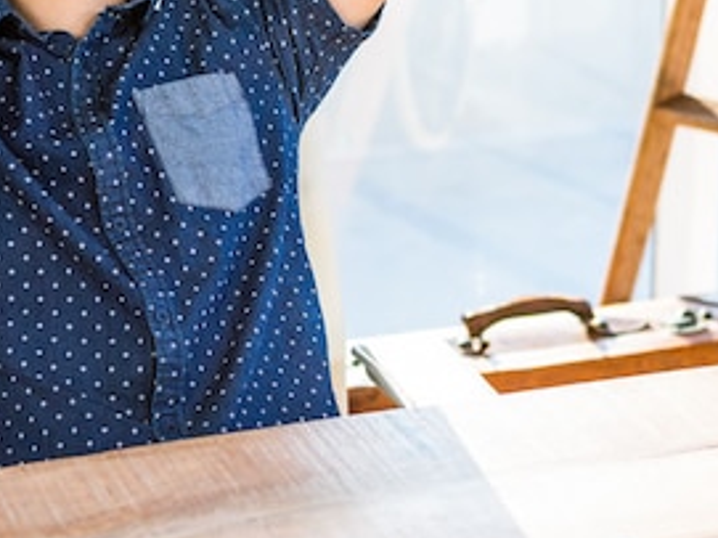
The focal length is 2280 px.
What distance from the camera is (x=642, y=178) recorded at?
10.1 ft

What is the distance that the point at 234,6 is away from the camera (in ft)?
6.32

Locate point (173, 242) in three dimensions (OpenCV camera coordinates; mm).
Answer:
(-149, -21, 1842)

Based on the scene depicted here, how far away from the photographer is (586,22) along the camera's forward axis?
339 cm

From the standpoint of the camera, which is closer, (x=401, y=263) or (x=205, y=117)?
(x=205, y=117)

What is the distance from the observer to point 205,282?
1.85 meters

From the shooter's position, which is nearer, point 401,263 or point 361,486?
point 361,486

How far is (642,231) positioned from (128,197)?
4.49ft

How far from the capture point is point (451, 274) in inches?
134

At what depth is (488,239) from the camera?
11.3ft

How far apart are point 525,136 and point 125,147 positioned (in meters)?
1.64

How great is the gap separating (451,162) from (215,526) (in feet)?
6.57

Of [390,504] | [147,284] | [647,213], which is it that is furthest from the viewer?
[647,213]

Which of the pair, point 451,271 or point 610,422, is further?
point 451,271

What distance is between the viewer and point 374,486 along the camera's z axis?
1470 mm

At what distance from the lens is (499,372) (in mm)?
2328

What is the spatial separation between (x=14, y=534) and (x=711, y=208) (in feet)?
7.37

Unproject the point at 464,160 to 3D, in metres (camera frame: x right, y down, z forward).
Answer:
(0.16, -0.16, 3.39)

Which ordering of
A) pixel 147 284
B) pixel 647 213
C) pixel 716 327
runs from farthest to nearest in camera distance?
pixel 647 213 → pixel 716 327 → pixel 147 284

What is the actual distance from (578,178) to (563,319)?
0.99 metres

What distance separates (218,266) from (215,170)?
0.08 meters

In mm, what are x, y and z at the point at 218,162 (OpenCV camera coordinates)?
(-115, -87, 1866)

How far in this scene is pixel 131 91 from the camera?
188cm
